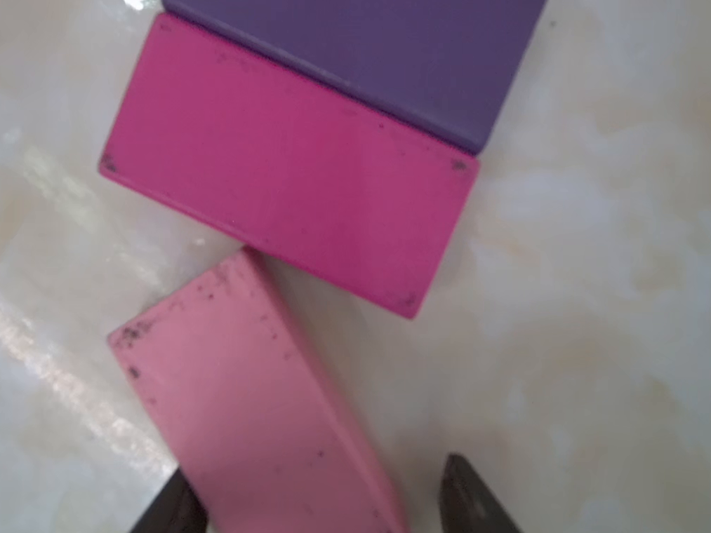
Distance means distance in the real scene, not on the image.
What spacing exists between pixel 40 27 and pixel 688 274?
0.455 feet

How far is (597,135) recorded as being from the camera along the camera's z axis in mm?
96

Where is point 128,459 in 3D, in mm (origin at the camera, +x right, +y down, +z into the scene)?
(-48, 37, 99)

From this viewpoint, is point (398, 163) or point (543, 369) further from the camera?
point (543, 369)

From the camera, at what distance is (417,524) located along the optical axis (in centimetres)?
10.4

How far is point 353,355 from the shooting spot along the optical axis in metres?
0.099

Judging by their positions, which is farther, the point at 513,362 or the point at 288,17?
the point at 513,362

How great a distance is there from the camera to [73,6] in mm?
86

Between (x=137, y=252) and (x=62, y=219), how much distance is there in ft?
0.054

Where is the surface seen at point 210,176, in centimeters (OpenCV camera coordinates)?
(-2.5, -1.5, 7.8)

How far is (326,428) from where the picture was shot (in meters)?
0.085

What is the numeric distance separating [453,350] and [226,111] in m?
0.063

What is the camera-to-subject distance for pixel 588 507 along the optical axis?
106mm

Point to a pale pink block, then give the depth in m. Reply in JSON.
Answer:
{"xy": [255, 423], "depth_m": 0.084}

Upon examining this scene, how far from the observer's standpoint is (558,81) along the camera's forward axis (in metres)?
0.094

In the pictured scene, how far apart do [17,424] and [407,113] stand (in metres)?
0.098

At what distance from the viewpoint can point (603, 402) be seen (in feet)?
0.340
